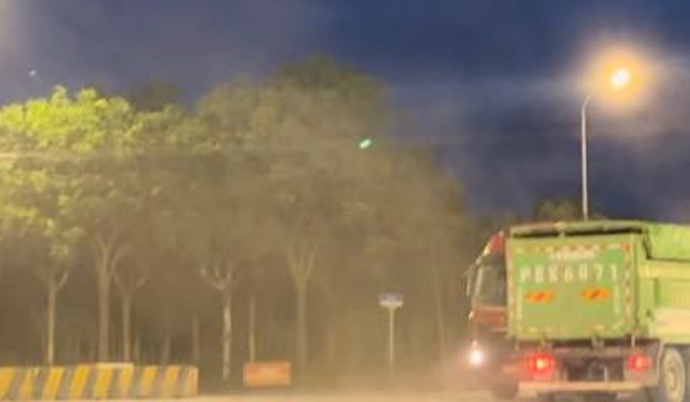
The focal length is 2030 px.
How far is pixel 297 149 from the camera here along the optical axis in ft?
198

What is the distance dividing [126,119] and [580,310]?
28.5 meters

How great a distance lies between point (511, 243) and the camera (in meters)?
34.5

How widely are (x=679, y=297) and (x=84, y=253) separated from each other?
3467cm

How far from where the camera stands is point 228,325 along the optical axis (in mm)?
63543

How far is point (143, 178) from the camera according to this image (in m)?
59.6

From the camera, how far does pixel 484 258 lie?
1478 inches

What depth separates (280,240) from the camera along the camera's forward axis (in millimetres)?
62173

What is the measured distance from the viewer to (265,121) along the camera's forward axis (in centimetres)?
6079

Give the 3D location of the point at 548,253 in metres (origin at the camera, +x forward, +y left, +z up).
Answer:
(33.99, -3.41, -0.89)

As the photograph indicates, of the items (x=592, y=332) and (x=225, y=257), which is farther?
(x=225, y=257)

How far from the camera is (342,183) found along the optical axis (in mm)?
61381

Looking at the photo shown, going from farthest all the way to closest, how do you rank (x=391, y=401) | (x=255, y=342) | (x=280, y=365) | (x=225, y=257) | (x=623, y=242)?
(x=255, y=342) > (x=225, y=257) > (x=280, y=365) > (x=391, y=401) > (x=623, y=242)

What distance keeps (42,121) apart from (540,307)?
27534 millimetres

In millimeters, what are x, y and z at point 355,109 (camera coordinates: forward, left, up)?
(61591, -333, 2757)

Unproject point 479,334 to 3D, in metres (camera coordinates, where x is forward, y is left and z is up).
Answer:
(37.90, -2.51, -2.49)

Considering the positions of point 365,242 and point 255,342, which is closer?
point 365,242

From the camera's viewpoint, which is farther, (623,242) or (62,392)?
(62,392)

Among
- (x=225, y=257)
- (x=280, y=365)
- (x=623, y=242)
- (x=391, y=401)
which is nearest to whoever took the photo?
(x=623, y=242)

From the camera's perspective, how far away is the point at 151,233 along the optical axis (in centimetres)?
6225

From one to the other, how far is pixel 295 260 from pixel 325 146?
445cm

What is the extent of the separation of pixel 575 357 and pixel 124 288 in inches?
1498

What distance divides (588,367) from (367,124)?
28586 mm
